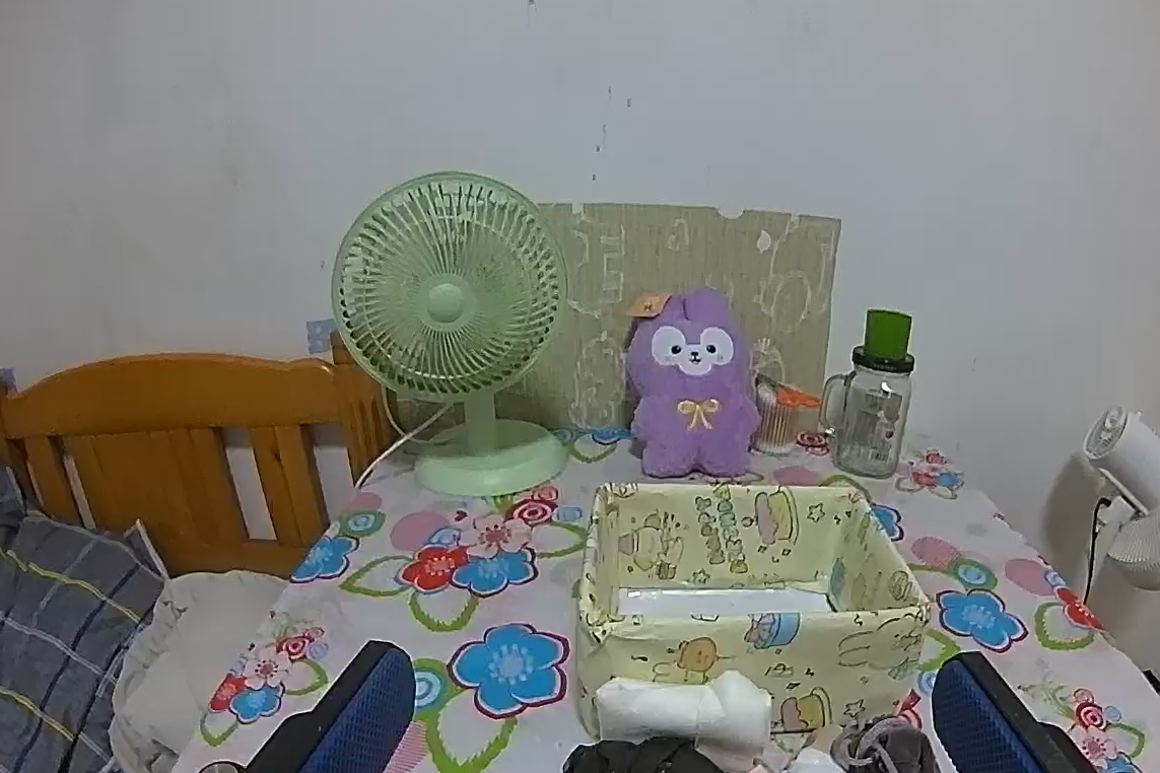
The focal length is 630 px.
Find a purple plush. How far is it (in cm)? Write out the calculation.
Location: (693, 393)
Opposite edges: (635, 390), (749, 379)
Size in pixels = sqrt((749 - 635)^2 + (390 - 379)^2) = 115 px
Physical size: about 12.9 cm
Distance = focal length * physical size / size in pixels = 630 * 12.9 / 115 = 70.7 cm
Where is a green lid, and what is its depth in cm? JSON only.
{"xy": [889, 335], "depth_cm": 64.6}
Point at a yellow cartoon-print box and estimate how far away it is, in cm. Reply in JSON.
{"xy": [751, 637], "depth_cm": 31.9}
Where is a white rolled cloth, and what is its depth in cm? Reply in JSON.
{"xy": [682, 708], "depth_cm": 30.2}
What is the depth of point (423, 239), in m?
0.48
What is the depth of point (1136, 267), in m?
0.76
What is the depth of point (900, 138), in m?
0.68
